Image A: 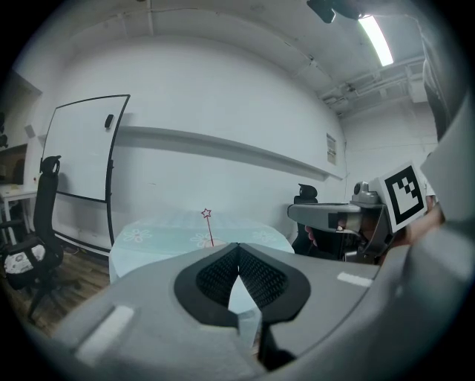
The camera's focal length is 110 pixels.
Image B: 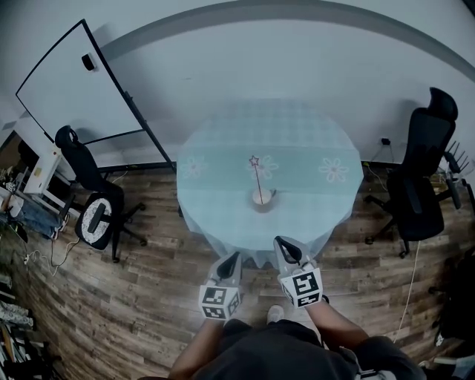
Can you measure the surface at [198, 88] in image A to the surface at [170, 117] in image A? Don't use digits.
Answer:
forty-four centimetres
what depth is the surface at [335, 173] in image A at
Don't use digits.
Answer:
one hundred seventy-six centimetres
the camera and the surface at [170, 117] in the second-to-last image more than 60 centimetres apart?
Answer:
yes
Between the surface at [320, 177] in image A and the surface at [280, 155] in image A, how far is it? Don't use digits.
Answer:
one hundred eighteen centimetres
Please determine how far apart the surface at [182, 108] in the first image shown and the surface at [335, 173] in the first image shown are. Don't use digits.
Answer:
two hundred sixty centimetres
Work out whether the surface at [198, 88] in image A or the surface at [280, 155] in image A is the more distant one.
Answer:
the surface at [280, 155] in image A
